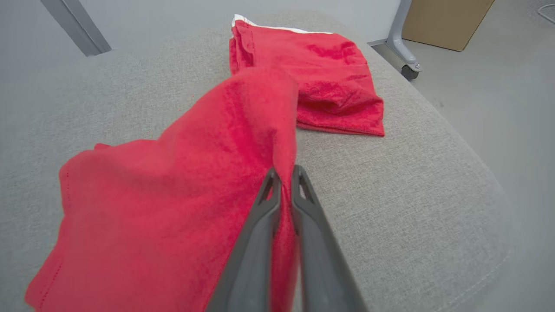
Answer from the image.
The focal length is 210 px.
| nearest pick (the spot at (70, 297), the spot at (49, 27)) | spot at (70, 297) |
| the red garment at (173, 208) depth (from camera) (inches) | 5 |
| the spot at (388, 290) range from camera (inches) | 6 |
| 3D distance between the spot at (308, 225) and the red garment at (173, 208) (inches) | 4 |
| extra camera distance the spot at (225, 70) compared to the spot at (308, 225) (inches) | 8 |
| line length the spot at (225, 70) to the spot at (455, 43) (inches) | 46 |
